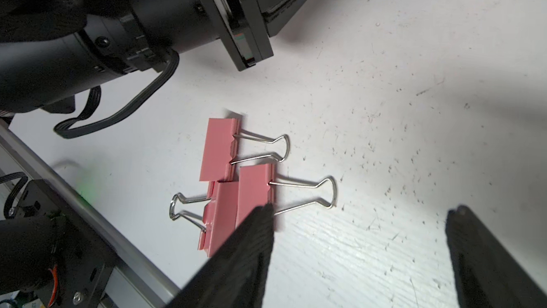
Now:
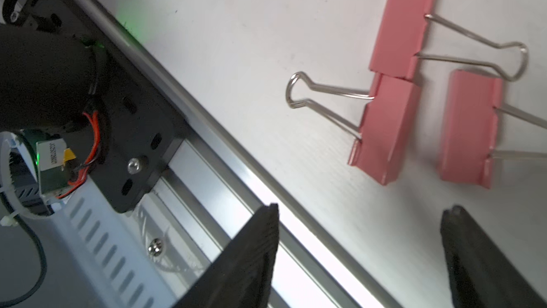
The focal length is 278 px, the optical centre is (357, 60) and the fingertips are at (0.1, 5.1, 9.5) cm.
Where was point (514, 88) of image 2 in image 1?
[285, 164]
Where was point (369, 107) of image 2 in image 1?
[208, 206]
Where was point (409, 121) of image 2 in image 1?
[228, 207]
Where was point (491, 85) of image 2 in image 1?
[264, 168]
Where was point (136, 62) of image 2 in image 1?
[86, 218]
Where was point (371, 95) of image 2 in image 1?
[209, 197]
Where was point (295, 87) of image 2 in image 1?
[175, 205]
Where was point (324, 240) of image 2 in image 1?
out of view
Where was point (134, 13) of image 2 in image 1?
[88, 183]
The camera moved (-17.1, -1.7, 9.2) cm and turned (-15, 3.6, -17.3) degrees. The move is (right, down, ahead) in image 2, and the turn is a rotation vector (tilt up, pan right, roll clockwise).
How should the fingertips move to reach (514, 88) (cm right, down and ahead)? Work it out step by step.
Match in image 1: (285, 164)
Lens distortion: small
Without the rotation = (285, 164) rotated by (15, -3.6, 17.3) degrees = (254, 62)
Disparity in x = 254 - 514 = -260 px
Pixels from centre = 254 - 357 = -103 px
Depth = (focal length × move right - pixels from centre × move ahead) / disparity = (278 × (-17.1) - (-103) × 9.2) / (-260) = (-4753.8 - (-947.6)) / (-260) = -3806.2 / (-260) = 14.6 cm
Right of the camera = (x - centre x) × depth / focal length = (514 - 357) × 14.6 / 278 = 8.2 cm
Down from the camera = (y - centre y) × depth / focal length = (88 - 60) × 14.6 / 278 = 1.5 cm
From the fingertips = (right, down, depth) - fingertips = (8.2, 1.5, 14.6) - (0.1, 5.1, 9.5) = (8.1, -3.6, 5.1) cm
Between the fingers? no
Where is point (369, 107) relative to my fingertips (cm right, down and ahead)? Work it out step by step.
Match in image 1: (208, 206)
Lens distortion: small
Without the rotation = (208, 206) rotated by (15, -3.6, 17.3) degrees = (172, 78)
Disparity in x = 172 - 369 = -197 px
Pixels from centre = 172 - 357 = -185 px
Depth = (focal length × move right - pixels from centre × move ahead) / disparity = (278 × (-17.1) - (-185) × 9.2) / (-197) = (-4753.8 - (-1702)) / (-197) = -3051.8 / (-197) = 15.5 cm
Right of the camera ≈ 0.7 cm
Down from the camera ≈ 2.4 cm
From the fingertips = (right, down, depth) - fingertips = (0.7, 2.4, 15.5) - (0.1, 5.1, 9.5) = (0.6, -2.7, 6.0) cm
Between the fingers? no
